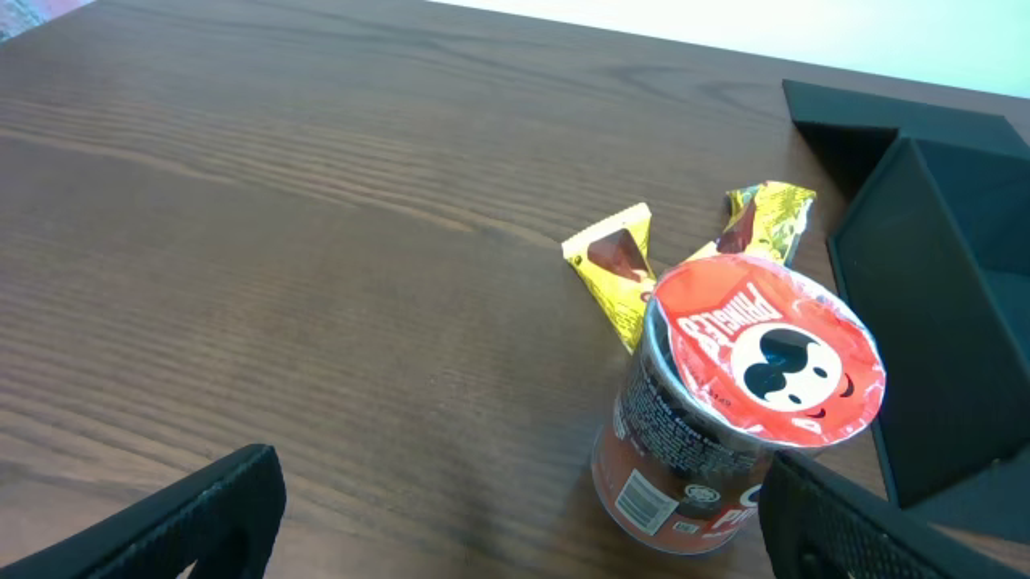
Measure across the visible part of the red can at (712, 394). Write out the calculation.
Physical size ~ 11.4 cm
Edges: (597, 490), (832, 295)
Size in the image = sqrt((832 - 597)**2 + (490 - 295)**2) = 305 px
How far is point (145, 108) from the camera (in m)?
0.397
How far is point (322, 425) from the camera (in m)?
0.234
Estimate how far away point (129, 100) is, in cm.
40.4
